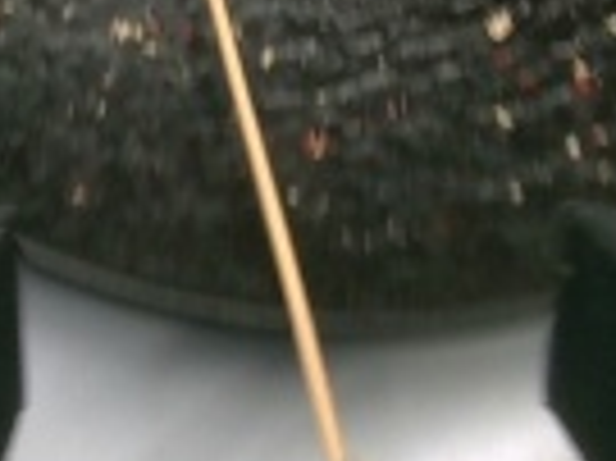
### Between the point at (276,367) and the skewer at (253,143), how far is it in centimeters? Don't use digits. Answer n/a if you can't see it.
Four centimetres

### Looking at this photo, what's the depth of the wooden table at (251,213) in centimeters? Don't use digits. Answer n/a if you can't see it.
n/a

### Let me check the distance from the point at (495,152) to the point at (344,189). Give it in centimeters. Don't use digits.
Three centimetres

### Is the point at (371,454) more distant from the camera than 6 centimetres?
Yes

